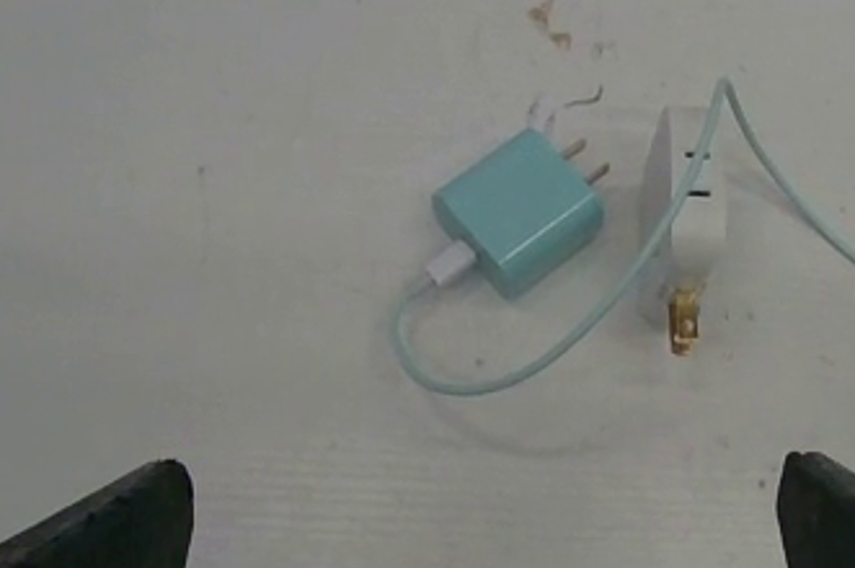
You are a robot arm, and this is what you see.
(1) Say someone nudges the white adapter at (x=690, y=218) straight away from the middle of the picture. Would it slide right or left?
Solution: right
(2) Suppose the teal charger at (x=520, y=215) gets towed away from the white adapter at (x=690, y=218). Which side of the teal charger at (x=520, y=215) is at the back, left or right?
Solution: right
